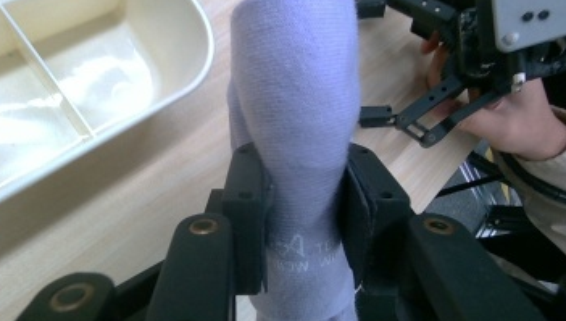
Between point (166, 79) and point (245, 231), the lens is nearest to point (245, 231).
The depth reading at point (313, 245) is 3.6 inches.
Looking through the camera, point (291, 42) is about 2.9 inches away.
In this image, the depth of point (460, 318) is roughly 2.0 inches.
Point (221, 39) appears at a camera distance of 9.0 inches.
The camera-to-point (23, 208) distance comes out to 6.5 inches.
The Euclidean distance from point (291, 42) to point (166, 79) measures 5.7 inches.
